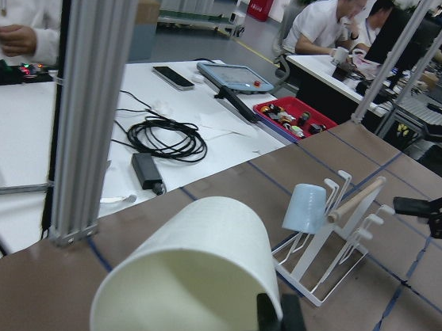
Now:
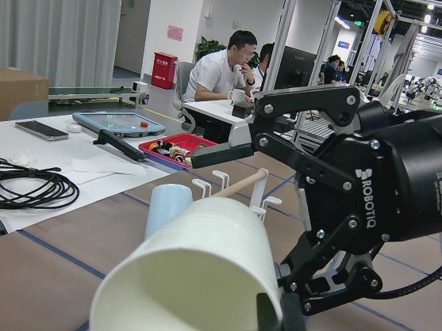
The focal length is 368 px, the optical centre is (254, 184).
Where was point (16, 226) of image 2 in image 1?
[167, 175]
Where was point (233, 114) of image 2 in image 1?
[334, 75]
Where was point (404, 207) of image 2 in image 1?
moved
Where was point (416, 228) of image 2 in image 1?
moved
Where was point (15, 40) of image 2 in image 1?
out of view
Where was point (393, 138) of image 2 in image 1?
moved
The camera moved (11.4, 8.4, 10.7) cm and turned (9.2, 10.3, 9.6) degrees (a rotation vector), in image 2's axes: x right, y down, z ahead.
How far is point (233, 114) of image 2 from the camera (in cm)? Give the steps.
In image 1: (334, 75)
Lens distortion: small
Corrected for the turn = (334, 75) rotated by (-9.2, -10.3, -9.6) degrees = (252, 132)
Parallax in x = 252 - 233 = 19 px
Pixels from centre = 252 - 254 = -2 px
Depth = (focal length * move right - pixels from centre * move ahead) / parallax = (368 * 11.4 - (-2) * 10.7) / 19 = (4195.2 - (-21.4)) / 19 = 4216.6 / 19 = 221.9 cm
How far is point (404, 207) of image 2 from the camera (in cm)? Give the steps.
In image 1: it moved, so can't triangulate
Estimated depth ≈ 21.7 cm
